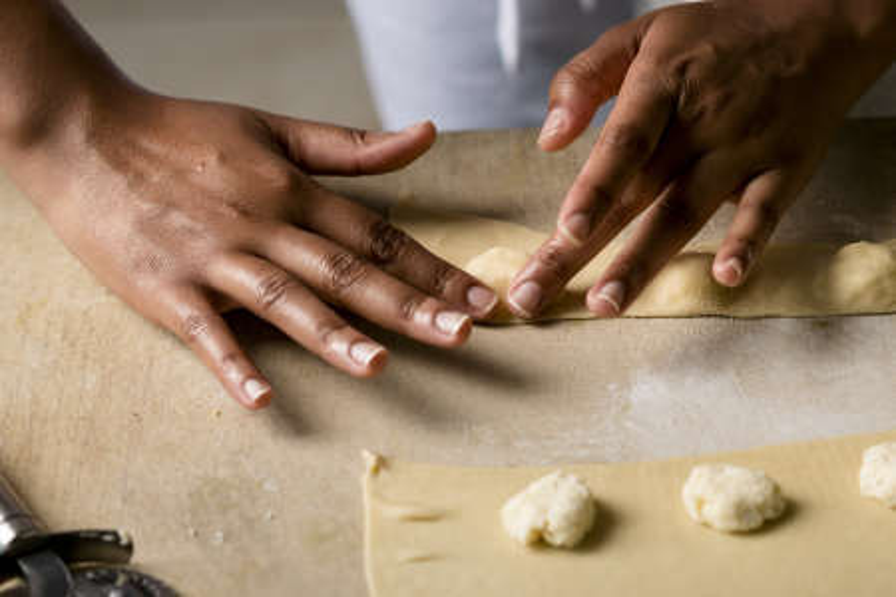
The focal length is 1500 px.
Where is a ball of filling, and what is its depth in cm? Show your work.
Pixel: (731, 498)
Endpoints: (681, 490), (783, 504)
Span in pixels = √((783 − 681)² + (504 − 490)²) = 103 px
True span ≈ 3.2 cm
Distance = focal length × true span / span in pixels = 1500 × 3.2 / 103 = 46.6 cm
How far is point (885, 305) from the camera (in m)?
0.545
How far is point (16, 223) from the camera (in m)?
0.596
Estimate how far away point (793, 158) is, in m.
0.563
